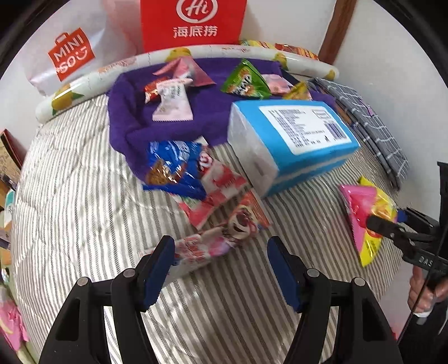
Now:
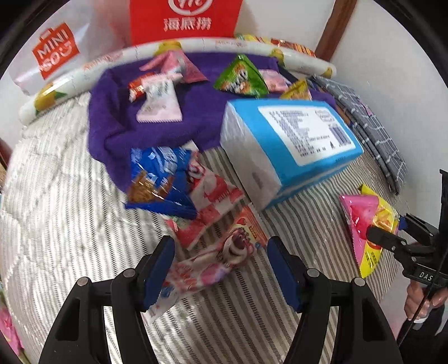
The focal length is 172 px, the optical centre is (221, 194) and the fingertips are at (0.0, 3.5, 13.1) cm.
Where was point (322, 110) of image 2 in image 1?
[319, 109]
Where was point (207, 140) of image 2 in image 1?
[216, 136]
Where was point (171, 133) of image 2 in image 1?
[183, 130]
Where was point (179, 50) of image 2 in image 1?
[189, 56]
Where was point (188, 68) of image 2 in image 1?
[197, 73]
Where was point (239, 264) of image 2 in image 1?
[243, 241]
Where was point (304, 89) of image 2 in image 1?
[303, 90]
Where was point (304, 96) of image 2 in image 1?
[304, 97]
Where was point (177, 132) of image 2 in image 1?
[188, 129]
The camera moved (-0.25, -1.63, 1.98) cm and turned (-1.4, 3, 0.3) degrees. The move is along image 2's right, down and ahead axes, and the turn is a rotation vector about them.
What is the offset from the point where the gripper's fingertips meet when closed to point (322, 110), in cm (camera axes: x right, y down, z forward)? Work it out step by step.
Match in image 1: (319, 109)
Lens distortion: significant, but it mostly cancels in the depth
With the camera's turn undone = (319, 109) rotated by (1.4, -3, -0.3) degrees = (308, 106)
Disparity in x = 308 - 322 = -14 px
Pixels from centre = 308 - 221 = 87 px
Depth = (focal length * move right - pixels from centre * move ahead) / disparity = (172 * (-0.25) - 87 * 1.98) / (-14) = (-43 - 172.26) / (-14) = -215.26 / (-14) = 15.4 cm
Right of the camera: about 11.6 cm
Down from the camera: about -9.6 cm
Offset = (right, down, depth) - fingertips = (11.6, -9.6, 15.4) - (0.0, 3.5, 13.1) = (11.6, -13.1, 2.3) cm
If I closed now, would that point be between the fingertips? no
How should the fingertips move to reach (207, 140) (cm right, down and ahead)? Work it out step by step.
Match in image 1: (216, 136)
Lens distortion: small
With the camera's turn undone = (216, 136) rotated by (1.4, -3, -0.3) degrees = (207, 131)
Disparity in y = 131 - 140 = -9 px, too small to triangulate
Depth: about 16.8 cm
Right of the camera: about -1.3 cm
Down from the camera: about -5.5 cm
Offset = (right, down, depth) - fingertips = (-1.3, -5.5, 16.8) - (0.0, 3.5, 13.1) = (-1.3, -9.0, 3.7) cm
If I closed now, would that point be between the fingertips? no
